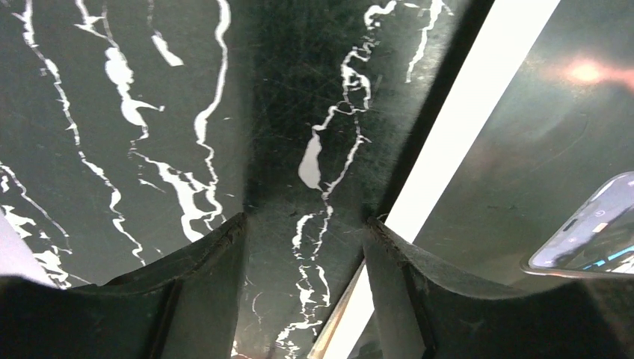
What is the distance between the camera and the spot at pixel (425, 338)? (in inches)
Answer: 2.7 inches
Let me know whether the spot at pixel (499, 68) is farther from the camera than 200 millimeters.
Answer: no
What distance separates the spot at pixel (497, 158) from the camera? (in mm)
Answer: 118 millimeters
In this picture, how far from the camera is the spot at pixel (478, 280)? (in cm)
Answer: 7.7 centimeters
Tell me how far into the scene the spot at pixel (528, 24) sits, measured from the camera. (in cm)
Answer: 8.9 centimeters
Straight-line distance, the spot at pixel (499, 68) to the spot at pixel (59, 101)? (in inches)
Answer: 5.9 inches
